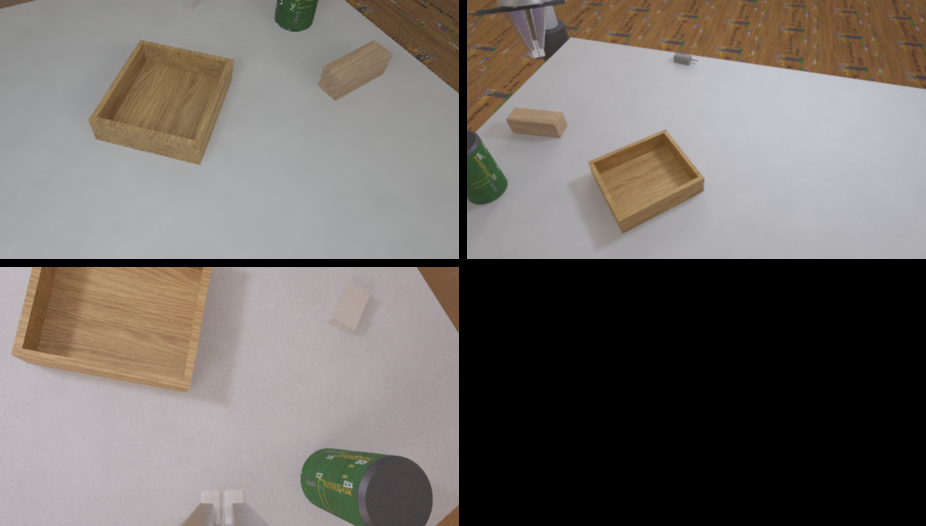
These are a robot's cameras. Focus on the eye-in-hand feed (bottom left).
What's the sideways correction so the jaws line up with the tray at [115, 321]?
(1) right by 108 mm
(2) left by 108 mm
(2)

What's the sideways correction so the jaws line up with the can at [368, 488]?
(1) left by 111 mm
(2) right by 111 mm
(2)

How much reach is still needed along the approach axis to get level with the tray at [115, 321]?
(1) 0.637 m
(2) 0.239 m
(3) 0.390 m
(2)

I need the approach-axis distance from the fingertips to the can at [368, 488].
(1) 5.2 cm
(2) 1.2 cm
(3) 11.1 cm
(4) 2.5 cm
(3)

